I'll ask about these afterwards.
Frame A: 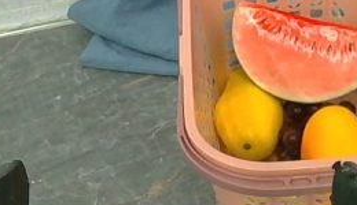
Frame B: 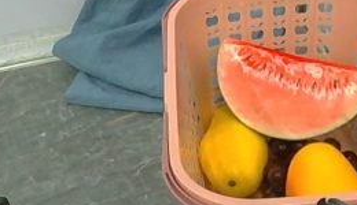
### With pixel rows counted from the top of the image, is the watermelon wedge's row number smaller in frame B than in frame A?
No

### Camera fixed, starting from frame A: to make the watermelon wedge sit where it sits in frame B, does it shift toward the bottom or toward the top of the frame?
Toward the bottom

